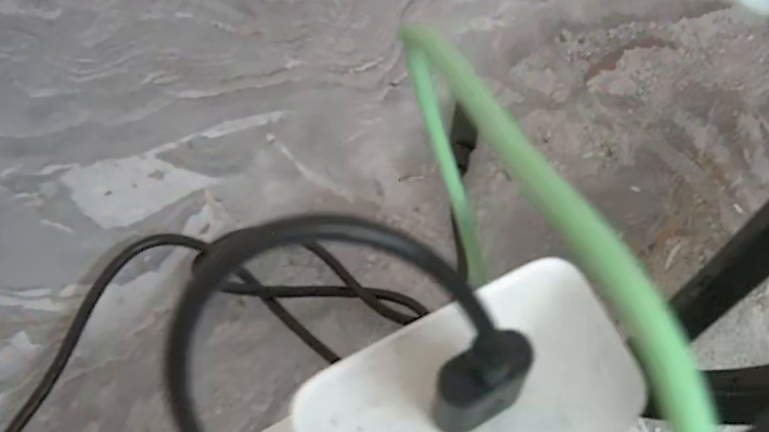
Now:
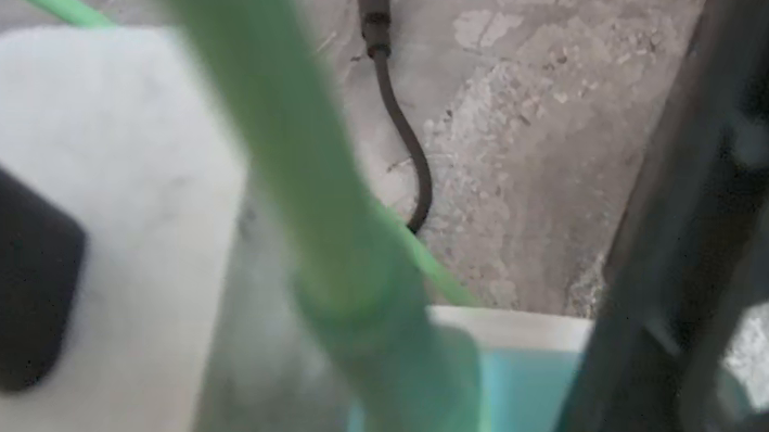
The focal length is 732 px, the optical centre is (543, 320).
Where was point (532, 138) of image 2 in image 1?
[509, 191]
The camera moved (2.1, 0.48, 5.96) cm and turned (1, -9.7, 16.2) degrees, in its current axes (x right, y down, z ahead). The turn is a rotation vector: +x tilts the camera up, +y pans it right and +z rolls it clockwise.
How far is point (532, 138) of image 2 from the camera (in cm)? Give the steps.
Same point in image 1: (509, 191)
Lens distortion: small, but non-square pixels can throw off triangulation
Depth by eye ~ 17.1 cm
